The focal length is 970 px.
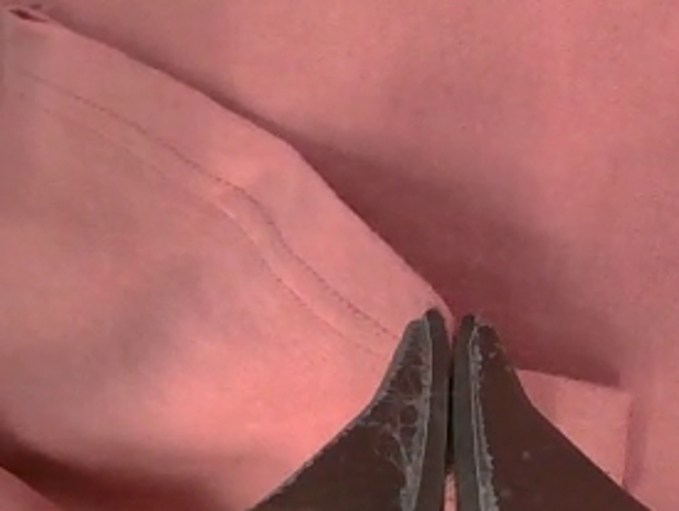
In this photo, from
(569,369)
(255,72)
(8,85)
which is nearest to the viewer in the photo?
(569,369)

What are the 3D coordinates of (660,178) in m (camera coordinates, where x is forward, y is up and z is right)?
(0.158, 0.013, 0.054)

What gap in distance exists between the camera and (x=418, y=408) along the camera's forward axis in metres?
0.107

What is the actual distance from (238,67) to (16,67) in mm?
57

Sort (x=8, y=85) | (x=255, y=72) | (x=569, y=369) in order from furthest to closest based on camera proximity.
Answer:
1. (x=8, y=85)
2. (x=255, y=72)
3. (x=569, y=369)

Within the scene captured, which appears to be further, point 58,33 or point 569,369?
point 58,33

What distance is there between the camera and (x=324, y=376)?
0.193 m

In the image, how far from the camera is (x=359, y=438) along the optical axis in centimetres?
10.0

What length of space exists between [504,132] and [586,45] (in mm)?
21

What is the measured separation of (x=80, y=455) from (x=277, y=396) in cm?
5.9

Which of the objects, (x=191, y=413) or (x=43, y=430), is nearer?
(x=191, y=413)

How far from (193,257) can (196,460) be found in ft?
0.148

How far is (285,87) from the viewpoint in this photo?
0.194 m

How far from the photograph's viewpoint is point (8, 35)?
0.224 metres

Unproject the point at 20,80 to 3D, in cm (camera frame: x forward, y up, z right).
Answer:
(22.3, 3.9, -7.0)

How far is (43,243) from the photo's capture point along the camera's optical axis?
0.748 feet

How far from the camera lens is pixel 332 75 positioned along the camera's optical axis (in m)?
0.188

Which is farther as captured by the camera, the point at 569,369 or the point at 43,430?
the point at 43,430

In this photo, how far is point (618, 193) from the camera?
0.163 metres

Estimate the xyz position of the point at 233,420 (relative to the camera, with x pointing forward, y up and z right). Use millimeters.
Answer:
(207, -34, -21)

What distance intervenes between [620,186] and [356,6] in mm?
61

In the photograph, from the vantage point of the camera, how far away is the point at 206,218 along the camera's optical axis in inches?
8.00

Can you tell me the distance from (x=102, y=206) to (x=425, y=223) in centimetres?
7.6
